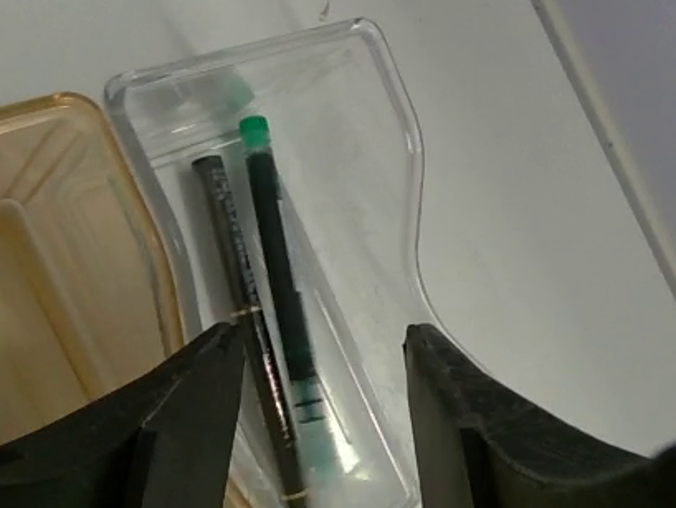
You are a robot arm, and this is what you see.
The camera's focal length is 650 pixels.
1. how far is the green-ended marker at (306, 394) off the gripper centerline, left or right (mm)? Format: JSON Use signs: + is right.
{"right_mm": -7}
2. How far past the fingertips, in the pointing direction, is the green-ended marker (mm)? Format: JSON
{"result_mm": 16}
